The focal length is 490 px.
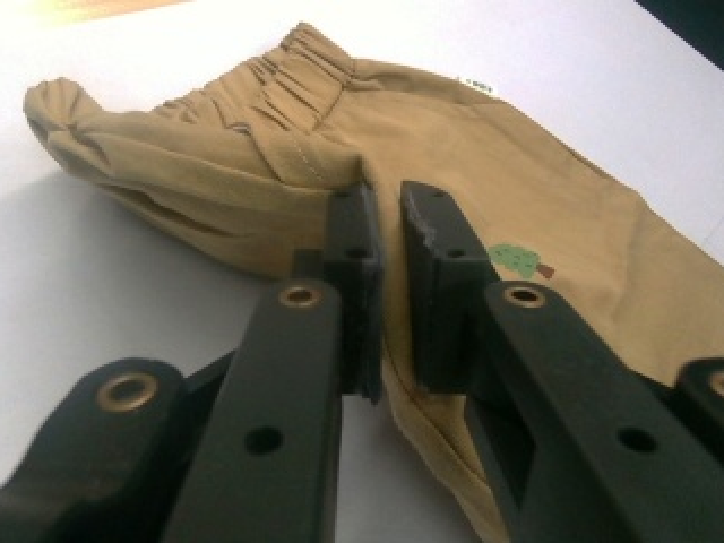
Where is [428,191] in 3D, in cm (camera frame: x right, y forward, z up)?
(1.6, 11.6, 1.9)

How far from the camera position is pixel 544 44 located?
385mm

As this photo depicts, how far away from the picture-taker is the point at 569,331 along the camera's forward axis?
0.072m

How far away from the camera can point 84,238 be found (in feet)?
0.618

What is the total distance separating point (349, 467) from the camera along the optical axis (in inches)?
6.94

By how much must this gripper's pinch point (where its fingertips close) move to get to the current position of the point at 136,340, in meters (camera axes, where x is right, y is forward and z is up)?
(-0.084, 0.067, -0.030)

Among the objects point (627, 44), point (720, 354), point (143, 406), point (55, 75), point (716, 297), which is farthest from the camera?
point (627, 44)

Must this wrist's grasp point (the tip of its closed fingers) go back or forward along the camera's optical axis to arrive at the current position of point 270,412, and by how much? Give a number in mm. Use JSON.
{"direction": "back", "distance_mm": 51}

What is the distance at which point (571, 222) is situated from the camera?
27.8 centimetres

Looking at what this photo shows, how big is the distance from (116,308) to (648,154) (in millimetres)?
352

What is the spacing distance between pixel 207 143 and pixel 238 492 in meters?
0.119

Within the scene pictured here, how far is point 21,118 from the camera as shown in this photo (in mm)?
207

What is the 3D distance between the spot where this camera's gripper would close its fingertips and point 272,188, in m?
0.049

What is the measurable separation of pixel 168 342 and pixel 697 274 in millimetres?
295

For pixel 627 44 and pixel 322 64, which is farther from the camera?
pixel 627 44

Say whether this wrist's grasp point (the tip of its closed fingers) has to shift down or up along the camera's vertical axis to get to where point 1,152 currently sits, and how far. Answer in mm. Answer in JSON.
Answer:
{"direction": "up", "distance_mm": 44}

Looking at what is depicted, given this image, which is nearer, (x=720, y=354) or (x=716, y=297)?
(x=720, y=354)

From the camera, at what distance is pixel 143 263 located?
0.191 metres

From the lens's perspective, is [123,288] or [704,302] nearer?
[123,288]

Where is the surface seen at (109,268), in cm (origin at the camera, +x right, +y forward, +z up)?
(-9.7, 18.6, 0.1)

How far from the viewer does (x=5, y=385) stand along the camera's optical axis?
15.5cm

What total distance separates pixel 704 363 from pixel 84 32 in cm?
29.1

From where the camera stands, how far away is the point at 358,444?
0.595 ft

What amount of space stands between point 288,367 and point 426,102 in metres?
0.254

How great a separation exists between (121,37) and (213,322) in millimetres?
169

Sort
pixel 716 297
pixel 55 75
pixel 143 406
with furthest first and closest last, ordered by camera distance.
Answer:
1. pixel 716 297
2. pixel 55 75
3. pixel 143 406

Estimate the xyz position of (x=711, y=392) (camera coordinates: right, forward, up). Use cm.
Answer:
(4.5, 6.3, -1.5)
